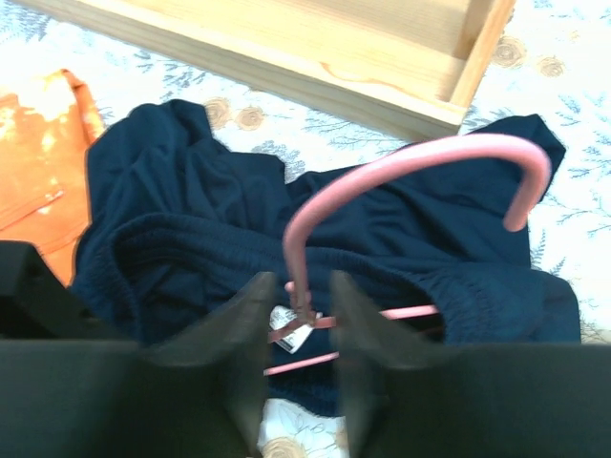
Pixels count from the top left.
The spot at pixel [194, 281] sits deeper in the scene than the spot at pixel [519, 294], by 83 mm.
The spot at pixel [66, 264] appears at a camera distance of 329 mm.
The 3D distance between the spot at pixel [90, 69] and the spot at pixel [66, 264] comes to 239 mm.
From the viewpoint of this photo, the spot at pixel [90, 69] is 425 mm away.
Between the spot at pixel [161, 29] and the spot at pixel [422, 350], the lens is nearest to the spot at pixel [422, 350].
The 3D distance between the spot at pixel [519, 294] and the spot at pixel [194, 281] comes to 237 mm.
